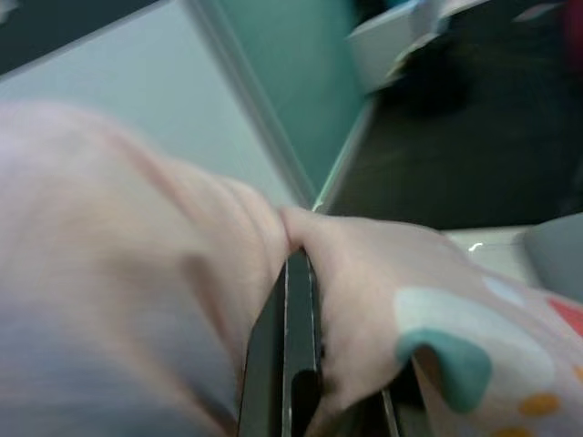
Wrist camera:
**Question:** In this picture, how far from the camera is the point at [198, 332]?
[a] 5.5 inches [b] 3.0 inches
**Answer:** b

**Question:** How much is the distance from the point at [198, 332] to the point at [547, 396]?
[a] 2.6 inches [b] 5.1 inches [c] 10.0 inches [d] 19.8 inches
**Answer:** a

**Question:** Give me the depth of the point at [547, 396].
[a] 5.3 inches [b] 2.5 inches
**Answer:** b

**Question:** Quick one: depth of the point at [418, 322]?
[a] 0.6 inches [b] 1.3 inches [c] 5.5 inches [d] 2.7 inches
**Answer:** d

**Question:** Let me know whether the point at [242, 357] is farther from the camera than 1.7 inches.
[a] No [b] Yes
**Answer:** b

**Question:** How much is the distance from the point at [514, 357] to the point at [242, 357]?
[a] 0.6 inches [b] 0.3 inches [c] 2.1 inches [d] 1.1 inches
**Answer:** c

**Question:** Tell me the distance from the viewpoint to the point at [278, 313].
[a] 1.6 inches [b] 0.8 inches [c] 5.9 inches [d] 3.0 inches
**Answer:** d

